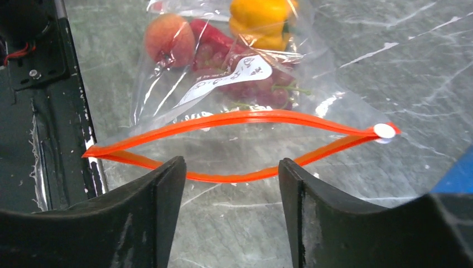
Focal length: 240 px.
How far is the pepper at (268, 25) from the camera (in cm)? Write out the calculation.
True span ≈ 8.1 cm
Opposite edges: (229, 25), (293, 25)
Apparent span = 293 - 229 = 64 px
Distance = focal length * true span / apparent span = 240 * 8.1 / 64 = 30.4 cm
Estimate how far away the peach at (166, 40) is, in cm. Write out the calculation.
True span ≈ 6.1 cm
Opposite edges: (144, 40), (194, 40)
Apparent span = 194 - 144 = 50 px
Distance = focal length * true span / apparent span = 240 * 6.1 / 50 = 29.3 cm
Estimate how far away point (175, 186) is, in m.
0.13
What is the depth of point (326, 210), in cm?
6.9
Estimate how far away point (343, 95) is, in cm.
31.5
